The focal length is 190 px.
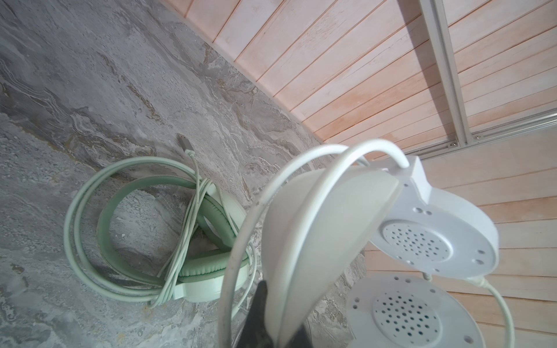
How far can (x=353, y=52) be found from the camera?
488 millimetres

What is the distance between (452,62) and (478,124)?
33.9cm

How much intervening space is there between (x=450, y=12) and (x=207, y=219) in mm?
615

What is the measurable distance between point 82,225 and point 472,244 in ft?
1.32

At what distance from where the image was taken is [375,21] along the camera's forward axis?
430 mm

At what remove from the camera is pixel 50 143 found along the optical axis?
23.8 cm

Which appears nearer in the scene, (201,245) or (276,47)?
(201,245)

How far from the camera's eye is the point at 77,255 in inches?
9.18

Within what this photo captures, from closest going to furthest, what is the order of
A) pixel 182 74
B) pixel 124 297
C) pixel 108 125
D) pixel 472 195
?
pixel 124 297 → pixel 108 125 → pixel 182 74 → pixel 472 195

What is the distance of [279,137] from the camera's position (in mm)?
554

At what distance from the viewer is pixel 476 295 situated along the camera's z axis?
56.8 cm

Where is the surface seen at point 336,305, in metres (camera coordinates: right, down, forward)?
(0.181, 0.335, 0.556)

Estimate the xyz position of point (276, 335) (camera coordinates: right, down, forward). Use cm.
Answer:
(0.1, 4.6, 6.2)

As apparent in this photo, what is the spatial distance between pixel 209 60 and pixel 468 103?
741 mm

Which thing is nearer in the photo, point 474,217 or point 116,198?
point 474,217

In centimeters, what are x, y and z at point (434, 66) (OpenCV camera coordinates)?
(41.7, -27.3, 50.3)

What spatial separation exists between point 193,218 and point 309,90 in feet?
1.62

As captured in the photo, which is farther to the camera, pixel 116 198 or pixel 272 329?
pixel 116 198

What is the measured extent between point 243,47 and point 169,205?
0.41 metres

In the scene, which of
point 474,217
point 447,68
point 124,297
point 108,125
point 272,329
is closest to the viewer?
point 272,329

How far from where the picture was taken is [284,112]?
0.60m

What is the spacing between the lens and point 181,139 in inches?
13.48

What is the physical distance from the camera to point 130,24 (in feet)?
1.11
